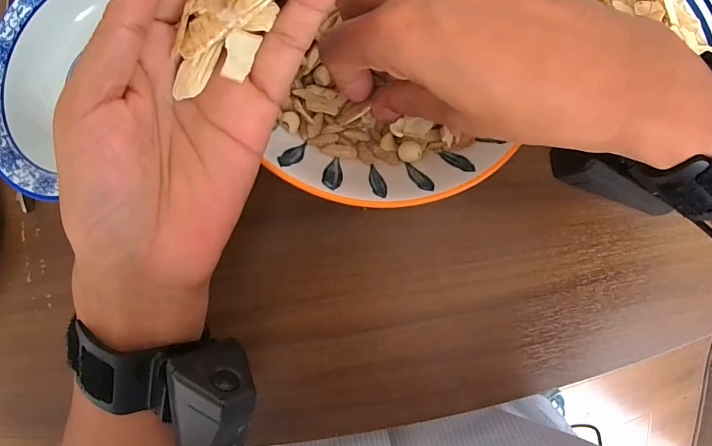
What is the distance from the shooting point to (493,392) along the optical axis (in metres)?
0.26

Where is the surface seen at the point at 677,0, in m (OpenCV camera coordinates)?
(0.237, -0.177, 0.234)

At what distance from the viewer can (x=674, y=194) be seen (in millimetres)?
133

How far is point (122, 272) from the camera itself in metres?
0.14

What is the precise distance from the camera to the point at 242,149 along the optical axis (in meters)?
0.16

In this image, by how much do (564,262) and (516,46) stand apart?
0.18m

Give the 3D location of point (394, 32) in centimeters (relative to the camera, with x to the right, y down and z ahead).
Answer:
(1.2, -6.7, 14.4)

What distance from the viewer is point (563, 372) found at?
0.881 feet

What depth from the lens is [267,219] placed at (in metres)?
0.25

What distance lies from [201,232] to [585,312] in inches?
9.82

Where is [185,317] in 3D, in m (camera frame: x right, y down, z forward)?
(-0.074, 0.039, 0.174)

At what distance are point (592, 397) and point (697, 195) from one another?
1.36 metres

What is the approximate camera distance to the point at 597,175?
17.5cm

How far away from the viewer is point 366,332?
250 mm

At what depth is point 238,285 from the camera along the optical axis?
0.807 ft
